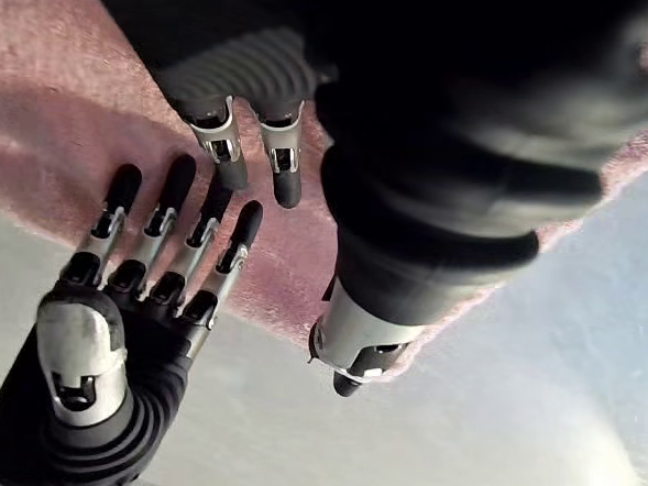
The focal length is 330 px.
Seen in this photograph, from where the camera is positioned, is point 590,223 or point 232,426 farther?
point 232,426

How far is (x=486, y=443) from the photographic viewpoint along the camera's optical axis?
417mm

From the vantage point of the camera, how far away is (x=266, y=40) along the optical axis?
8.2cm

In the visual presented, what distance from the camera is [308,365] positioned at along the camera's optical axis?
0.345 meters

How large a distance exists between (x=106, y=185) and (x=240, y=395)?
0.292m

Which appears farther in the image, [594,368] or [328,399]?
[328,399]

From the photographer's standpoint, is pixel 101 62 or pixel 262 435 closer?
pixel 101 62

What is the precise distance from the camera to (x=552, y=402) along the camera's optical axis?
343 mm

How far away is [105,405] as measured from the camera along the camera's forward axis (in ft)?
0.308

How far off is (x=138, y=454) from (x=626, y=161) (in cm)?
25.9

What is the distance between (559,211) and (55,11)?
25.1cm

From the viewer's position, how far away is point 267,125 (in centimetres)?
14.9

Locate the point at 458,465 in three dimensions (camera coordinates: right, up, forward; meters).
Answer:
(0.190, -0.317, 0.470)

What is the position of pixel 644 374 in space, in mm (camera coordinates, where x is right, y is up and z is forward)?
(295, -121, 302)

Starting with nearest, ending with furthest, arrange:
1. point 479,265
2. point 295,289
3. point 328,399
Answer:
point 479,265 → point 295,289 → point 328,399

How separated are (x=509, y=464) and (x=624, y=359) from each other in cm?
25.5

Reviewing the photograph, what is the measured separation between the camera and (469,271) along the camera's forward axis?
0.217 feet

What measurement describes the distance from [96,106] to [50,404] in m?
0.171

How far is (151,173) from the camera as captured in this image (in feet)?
0.674

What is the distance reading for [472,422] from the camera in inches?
15.33

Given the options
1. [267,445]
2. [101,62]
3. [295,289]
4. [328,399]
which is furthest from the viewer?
[267,445]

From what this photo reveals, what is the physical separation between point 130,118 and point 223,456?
0.537 meters

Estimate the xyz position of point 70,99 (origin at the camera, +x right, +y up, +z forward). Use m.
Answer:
(-0.151, 0.086, 0.202)
